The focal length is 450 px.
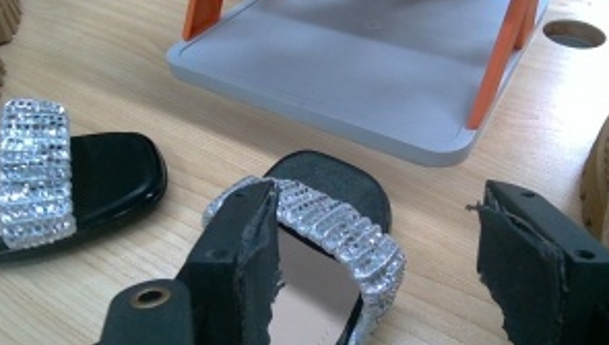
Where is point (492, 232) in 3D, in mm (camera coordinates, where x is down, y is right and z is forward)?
(13, 41, 94)

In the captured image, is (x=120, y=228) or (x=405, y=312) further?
(x=120, y=228)

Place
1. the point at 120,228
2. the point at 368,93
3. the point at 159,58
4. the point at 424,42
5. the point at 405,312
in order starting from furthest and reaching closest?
the point at 159,58, the point at 424,42, the point at 368,93, the point at 120,228, the point at 405,312

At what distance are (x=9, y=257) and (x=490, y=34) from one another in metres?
0.353

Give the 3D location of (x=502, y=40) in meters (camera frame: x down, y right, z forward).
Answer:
(-0.077, 0.116, 0.256)

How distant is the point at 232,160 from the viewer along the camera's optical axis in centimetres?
28.2

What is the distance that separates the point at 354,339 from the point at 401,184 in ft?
0.345

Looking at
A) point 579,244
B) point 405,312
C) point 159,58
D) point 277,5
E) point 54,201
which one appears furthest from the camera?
point 277,5

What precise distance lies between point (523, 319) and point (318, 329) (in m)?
0.114

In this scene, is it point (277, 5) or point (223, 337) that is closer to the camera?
point (223, 337)

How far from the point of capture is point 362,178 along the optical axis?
23.1cm

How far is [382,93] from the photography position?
30.3cm

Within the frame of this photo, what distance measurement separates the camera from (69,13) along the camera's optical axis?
0.446 meters

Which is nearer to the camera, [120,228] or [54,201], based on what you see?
[54,201]

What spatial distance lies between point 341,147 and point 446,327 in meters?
0.130

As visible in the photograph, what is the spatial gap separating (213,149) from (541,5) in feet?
1.018

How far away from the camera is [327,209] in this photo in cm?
18.5

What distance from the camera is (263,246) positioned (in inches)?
3.59

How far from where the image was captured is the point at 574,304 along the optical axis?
69mm

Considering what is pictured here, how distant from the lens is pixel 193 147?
0.293 meters

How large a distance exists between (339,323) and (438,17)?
291 millimetres

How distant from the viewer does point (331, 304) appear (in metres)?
0.189

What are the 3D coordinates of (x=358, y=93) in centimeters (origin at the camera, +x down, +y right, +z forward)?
(-5.3, 3.7, 30.6)
